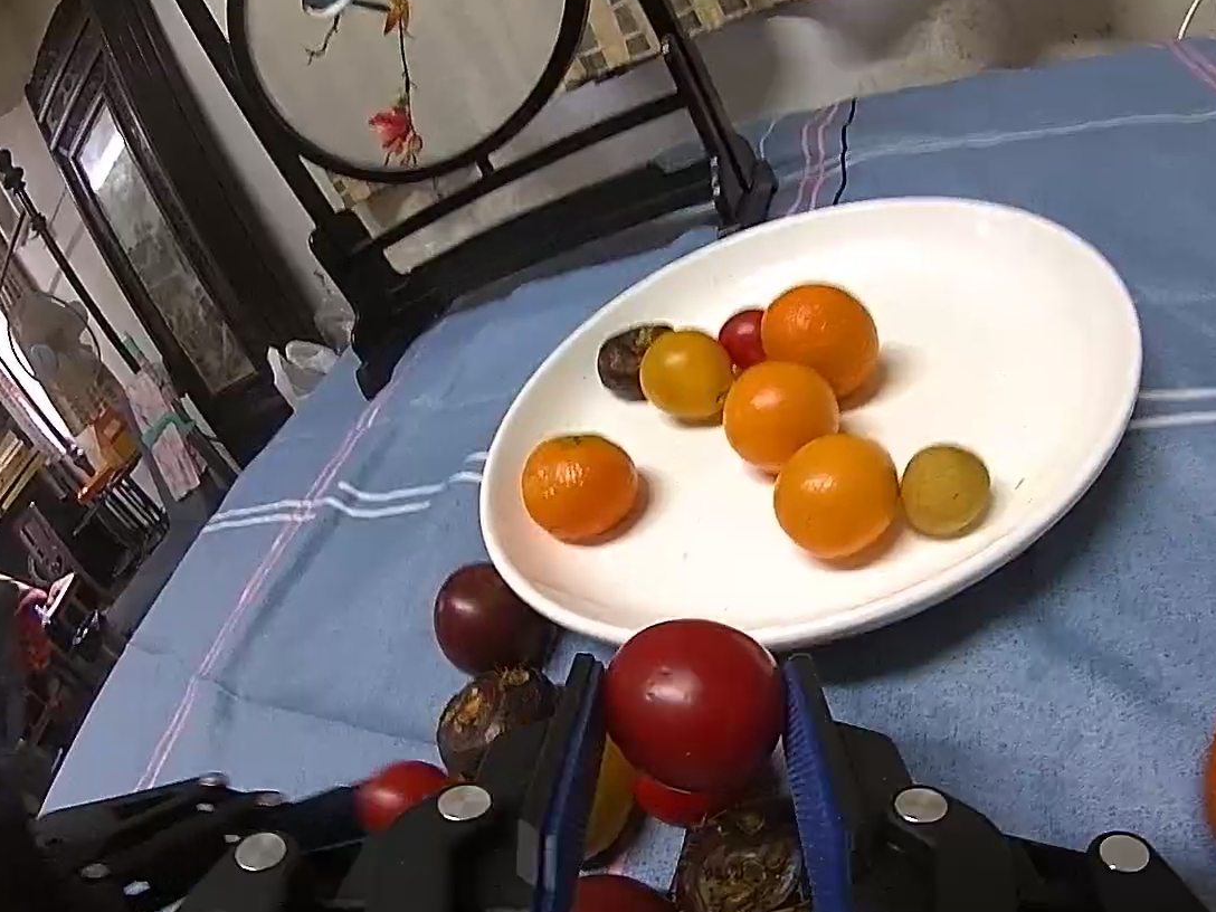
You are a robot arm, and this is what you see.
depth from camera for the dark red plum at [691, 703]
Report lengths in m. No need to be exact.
0.11
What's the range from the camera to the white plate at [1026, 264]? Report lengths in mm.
248
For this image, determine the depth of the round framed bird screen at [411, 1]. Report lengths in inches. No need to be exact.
14
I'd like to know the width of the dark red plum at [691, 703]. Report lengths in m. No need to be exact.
0.03
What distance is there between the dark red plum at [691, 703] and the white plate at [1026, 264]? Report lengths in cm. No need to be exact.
23
